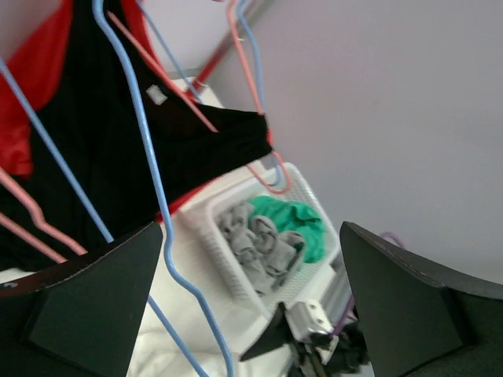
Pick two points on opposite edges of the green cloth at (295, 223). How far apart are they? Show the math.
Real span: about 19.5 cm
Edges: (261, 196), (324, 247)
Apparent span = sqrt((324 - 261)^2 + (247 - 196)^2) = 81 px
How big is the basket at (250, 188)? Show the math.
Real span: about 26.5 cm
Edges: (238, 185), (302, 293)
Apparent span = sqrt((302 - 238)^2 + (293 - 185)^2) = 126 px
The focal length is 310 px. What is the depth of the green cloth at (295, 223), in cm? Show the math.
Distance from the camera = focal length * real span / apparent span = 310 * 19.5 / 81 = 74.6 cm
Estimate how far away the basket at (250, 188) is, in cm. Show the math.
Distance from the camera = focal length * real span / apparent span = 310 * 26.5 / 126 = 65.2 cm
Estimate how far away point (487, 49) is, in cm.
58.6
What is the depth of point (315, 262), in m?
0.741
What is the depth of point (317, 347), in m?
0.393
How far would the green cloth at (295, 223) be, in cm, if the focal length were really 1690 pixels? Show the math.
Distance from the camera = focal length * real span / apparent span = 1690 * 19.5 / 81 = 406.9 cm
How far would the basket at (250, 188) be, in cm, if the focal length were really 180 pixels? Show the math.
Distance from the camera = focal length * real span / apparent span = 180 * 26.5 / 126 = 37.9 cm
